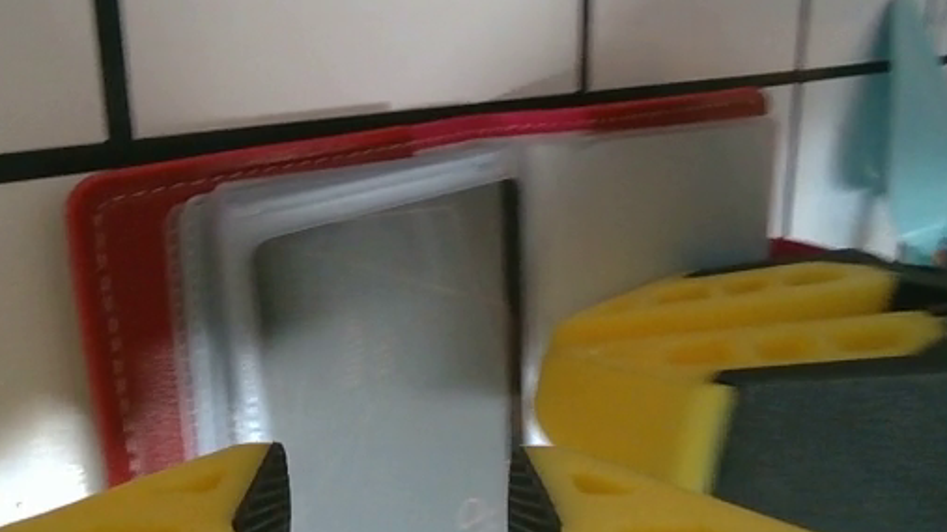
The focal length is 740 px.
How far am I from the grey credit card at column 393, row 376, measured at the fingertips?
3 centimeters
